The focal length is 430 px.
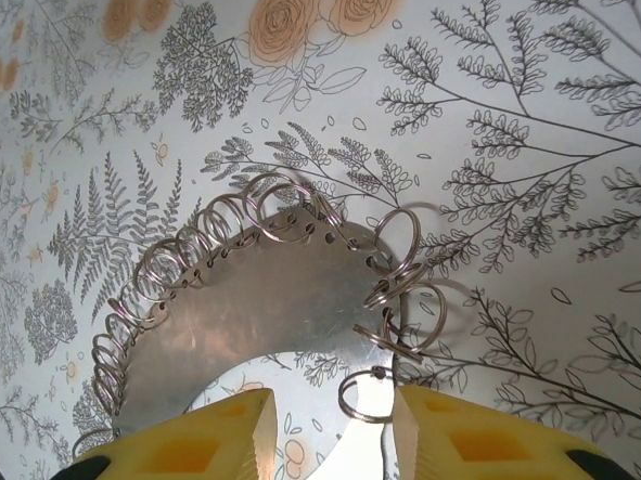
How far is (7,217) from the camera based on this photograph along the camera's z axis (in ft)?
1.116

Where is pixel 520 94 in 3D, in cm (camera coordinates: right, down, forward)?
(5.8, -4.2, 12.2)

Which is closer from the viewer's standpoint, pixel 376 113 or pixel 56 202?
pixel 376 113

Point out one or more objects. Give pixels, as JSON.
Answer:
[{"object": "keyring", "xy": [272, 237]}]

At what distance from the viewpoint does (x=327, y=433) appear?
14.6 cm

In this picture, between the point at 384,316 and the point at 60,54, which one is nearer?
the point at 384,316

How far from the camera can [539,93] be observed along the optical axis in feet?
0.390

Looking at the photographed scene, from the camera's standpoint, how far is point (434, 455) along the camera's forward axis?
6.2 cm

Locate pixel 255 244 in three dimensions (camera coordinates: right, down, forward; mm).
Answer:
(-27, 2, 175)

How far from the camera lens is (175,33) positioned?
0.231m

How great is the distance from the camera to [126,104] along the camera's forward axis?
0.252 m

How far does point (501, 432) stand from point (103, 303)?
0.229 metres

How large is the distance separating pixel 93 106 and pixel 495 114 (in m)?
0.253

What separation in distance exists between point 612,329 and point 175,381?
17.3 centimetres

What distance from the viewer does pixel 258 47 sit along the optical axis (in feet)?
0.624

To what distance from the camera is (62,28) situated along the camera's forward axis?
31.8 cm

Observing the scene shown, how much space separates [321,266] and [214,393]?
0.077m

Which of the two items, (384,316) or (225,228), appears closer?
(384,316)
